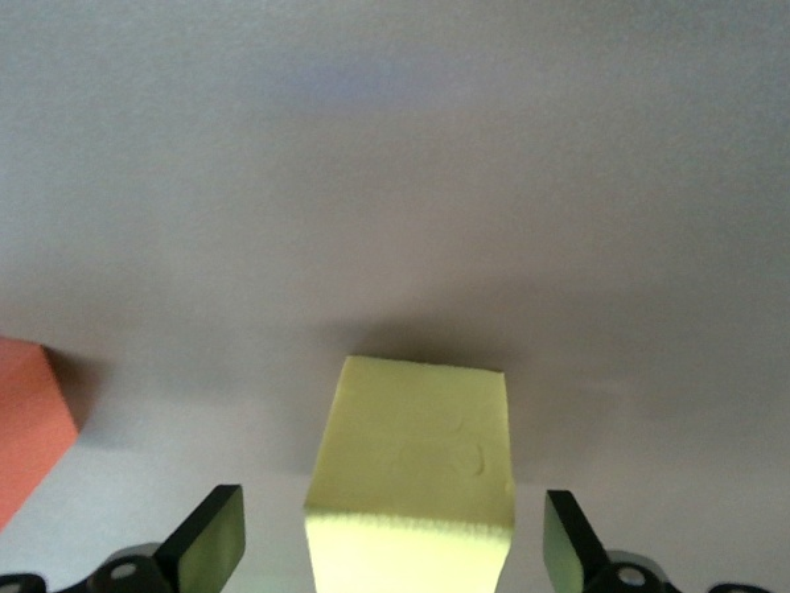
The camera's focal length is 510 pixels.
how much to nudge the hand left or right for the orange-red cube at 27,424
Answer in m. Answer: left: 0.15 metres
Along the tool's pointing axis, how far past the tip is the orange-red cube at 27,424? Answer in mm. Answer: 43 millimetres
